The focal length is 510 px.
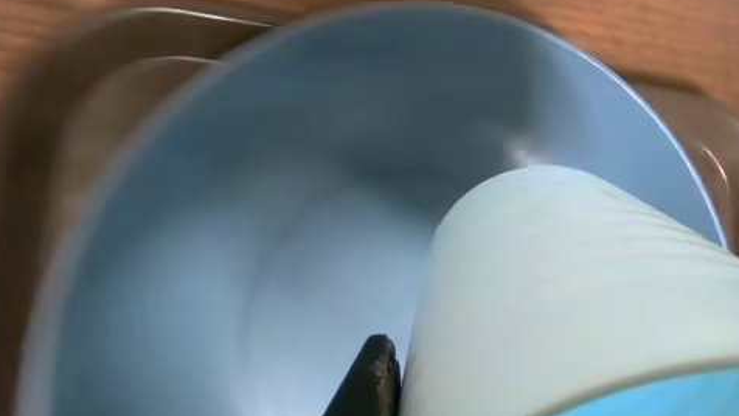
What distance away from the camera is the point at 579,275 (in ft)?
0.22

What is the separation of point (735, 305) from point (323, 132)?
13.3cm

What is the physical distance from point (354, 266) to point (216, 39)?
0.296 feet

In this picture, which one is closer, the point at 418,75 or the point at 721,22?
the point at 418,75

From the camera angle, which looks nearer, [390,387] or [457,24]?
[390,387]

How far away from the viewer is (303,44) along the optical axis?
136mm

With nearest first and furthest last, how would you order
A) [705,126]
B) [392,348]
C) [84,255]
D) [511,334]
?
[511,334]
[392,348]
[84,255]
[705,126]

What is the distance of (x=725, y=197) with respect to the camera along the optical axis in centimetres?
21.9

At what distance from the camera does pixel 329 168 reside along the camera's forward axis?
176mm

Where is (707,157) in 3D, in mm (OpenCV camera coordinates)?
(153, -23, 216)

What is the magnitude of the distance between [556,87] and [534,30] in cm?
2.3

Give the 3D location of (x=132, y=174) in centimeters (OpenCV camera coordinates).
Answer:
(-5.6, -0.8, 12.4)

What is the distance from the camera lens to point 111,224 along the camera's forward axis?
12.5 cm

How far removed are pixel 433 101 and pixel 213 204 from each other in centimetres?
8.0

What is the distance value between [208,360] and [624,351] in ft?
0.46

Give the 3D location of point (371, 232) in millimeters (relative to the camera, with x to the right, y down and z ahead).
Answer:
(1, 8, 181)

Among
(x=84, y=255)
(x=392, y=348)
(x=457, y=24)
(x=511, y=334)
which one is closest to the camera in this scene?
(x=511, y=334)

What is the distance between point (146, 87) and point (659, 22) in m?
0.22

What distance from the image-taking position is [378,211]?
0.595ft

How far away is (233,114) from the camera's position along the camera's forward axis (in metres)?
0.14

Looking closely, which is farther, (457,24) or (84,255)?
(457,24)

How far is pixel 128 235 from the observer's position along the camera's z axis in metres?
0.13

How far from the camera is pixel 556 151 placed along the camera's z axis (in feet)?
0.57
